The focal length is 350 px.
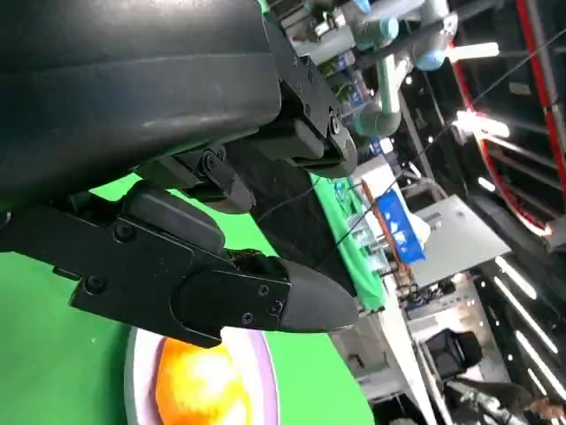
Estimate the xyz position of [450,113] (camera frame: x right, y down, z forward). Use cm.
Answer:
(278.6, -171.9, 593.2)

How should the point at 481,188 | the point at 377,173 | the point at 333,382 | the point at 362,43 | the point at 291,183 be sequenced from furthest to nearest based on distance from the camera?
the point at 481,188 → the point at 377,173 → the point at 362,43 → the point at 291,183 → the point at 333,382

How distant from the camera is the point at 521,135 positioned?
5.26m

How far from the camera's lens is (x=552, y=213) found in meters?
5.04

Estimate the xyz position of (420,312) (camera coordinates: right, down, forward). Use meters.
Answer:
(2.204, 1.654, 5.770)

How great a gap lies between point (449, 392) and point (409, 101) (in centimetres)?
490.9

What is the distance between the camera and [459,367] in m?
2.99

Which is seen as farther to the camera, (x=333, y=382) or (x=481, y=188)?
(x=481, y=188)

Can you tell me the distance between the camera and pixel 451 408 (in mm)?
2306

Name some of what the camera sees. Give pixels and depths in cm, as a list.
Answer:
- plate (266,393): 35.5 cm

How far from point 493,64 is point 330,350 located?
19.567ft

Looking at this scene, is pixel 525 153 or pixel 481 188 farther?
pixel 481 188

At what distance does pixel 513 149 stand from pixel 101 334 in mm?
6382

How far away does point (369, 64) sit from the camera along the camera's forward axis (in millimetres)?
783

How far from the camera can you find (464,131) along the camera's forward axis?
5.99m

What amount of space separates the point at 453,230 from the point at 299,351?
1.18 metres

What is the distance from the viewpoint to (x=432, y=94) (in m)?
5.87

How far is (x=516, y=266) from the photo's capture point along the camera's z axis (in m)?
5.54
